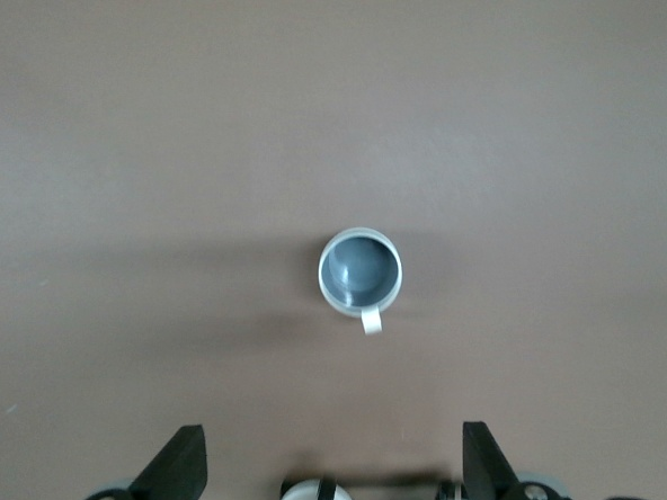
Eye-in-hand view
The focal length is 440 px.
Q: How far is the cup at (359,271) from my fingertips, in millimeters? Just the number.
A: 345
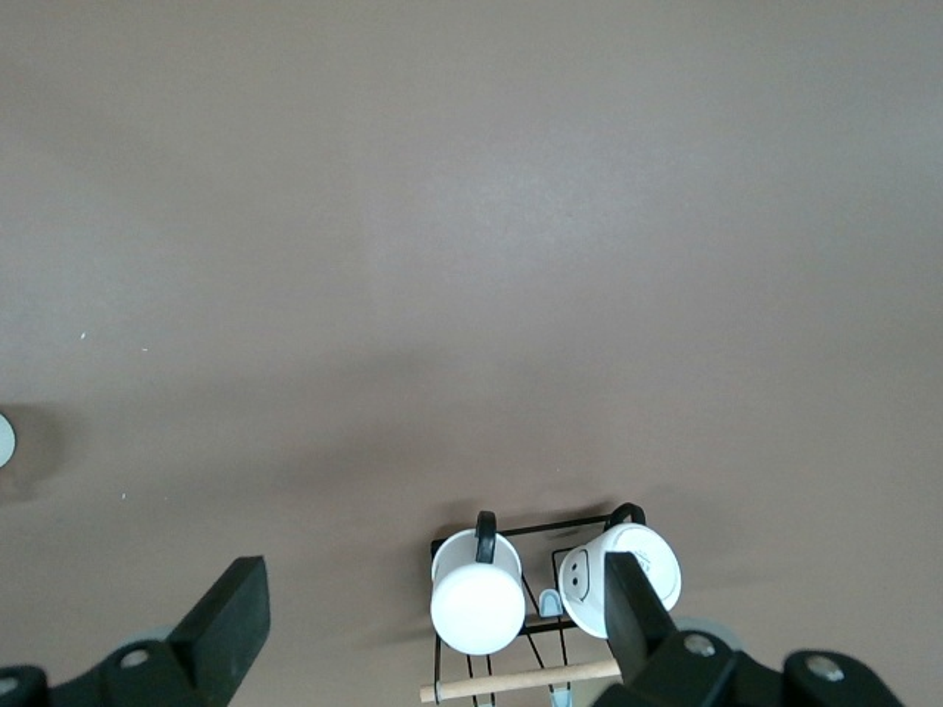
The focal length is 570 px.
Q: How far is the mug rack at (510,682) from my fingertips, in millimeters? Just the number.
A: 423
